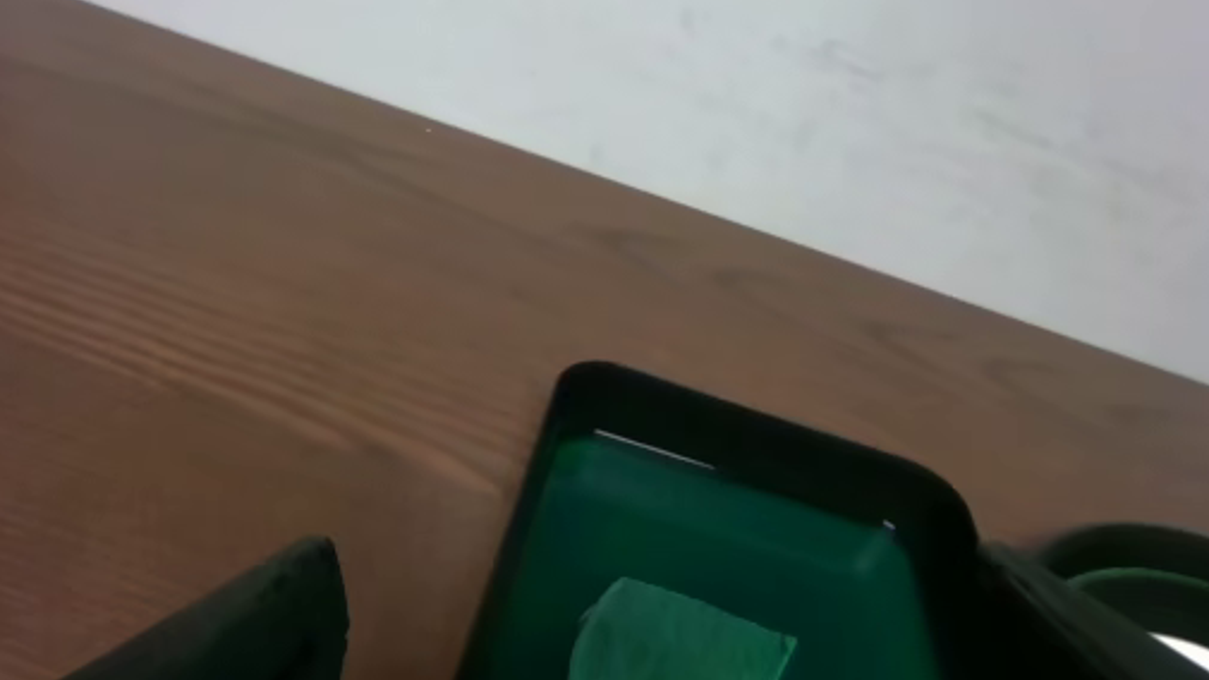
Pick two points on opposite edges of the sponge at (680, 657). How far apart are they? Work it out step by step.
Real size ≈ 7.4 cm
Endpoints: (570, 657), (791, 657)
Size in pixels = 791 - 570 = 221 px
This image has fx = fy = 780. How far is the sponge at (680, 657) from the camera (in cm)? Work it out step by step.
Depth = focal length * real size / size in pixels = 780 * 7.4 / 221 = 26.1 cm
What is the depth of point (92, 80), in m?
0.497
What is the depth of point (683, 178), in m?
0.609
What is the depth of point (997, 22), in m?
0.536
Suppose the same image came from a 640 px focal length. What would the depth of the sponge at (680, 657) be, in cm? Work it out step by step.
Depth = focal length * real size / size in pixels = 640 * 7.4 / 221 = 21.4 cm
